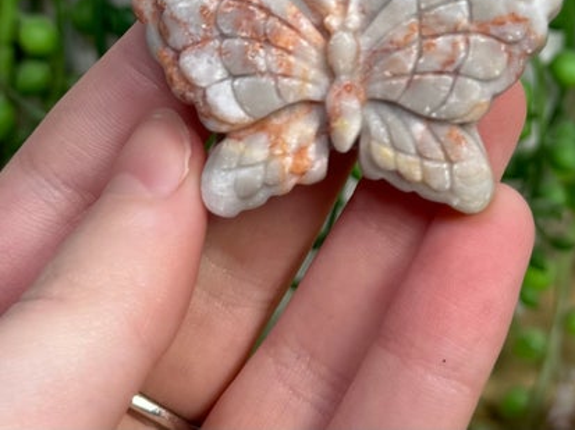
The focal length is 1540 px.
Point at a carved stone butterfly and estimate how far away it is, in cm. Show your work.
Position in the image: (347, 57)
Endpoints: (159, 61), (543, 41)
Apparent size = √((543 - 159)² + (61 - 41)²) = 385 px
Real size ≈ 4.7 cm
Depth = focal length × real size / apparent size = 1540 × 4.7 / 385 = 18.8 cm
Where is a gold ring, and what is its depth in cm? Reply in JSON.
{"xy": [158, 413], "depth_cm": 20.7}
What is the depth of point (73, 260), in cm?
17.5
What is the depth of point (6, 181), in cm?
20.4
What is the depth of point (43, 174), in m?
0.20
